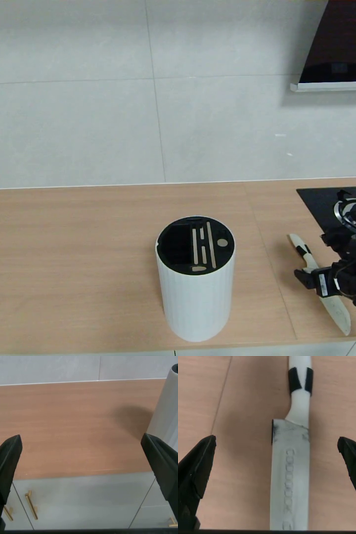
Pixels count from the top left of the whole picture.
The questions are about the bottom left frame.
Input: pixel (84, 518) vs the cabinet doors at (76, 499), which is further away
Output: Pixel (84, 518) is the more distant one.
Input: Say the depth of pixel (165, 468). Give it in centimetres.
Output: About 10.2 centimetres from the camera.
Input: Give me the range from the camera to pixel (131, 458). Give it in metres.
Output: It's roughly 0.432 metres from the lens.
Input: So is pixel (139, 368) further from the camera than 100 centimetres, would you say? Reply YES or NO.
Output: NO
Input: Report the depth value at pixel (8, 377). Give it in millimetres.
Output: Roughly 753 millimetres.
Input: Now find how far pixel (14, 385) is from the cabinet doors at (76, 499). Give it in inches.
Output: Looks like 25.2 inches.
